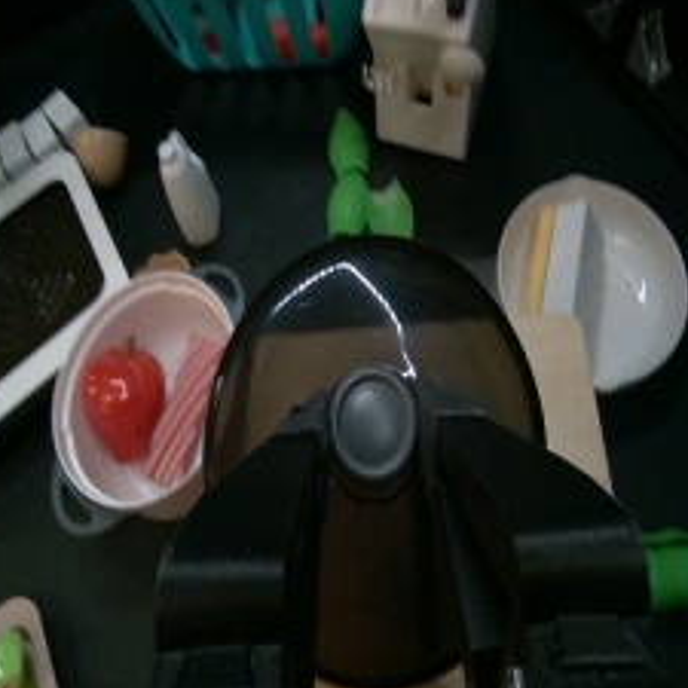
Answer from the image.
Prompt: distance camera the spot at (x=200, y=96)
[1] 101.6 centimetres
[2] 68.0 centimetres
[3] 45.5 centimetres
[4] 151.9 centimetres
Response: 3

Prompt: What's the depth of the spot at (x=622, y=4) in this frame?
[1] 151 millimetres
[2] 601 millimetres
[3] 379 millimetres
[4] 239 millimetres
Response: 3

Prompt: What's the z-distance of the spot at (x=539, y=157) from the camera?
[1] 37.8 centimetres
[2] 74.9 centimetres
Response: 1

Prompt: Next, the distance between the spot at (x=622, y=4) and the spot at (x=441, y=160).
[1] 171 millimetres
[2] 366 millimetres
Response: 1

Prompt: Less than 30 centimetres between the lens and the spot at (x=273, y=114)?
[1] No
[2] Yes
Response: 1

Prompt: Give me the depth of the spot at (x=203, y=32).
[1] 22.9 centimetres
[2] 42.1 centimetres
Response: 2

